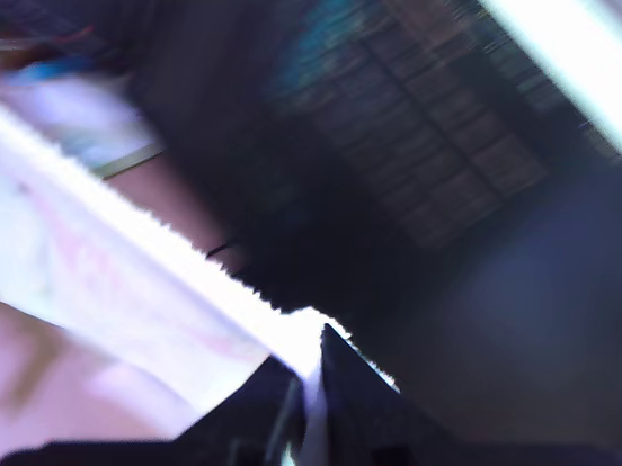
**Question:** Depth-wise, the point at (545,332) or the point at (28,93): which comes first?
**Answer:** The point at (545,332).

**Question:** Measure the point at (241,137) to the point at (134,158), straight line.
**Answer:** 9 inches.

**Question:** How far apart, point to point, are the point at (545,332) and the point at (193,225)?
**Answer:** 15 inches.

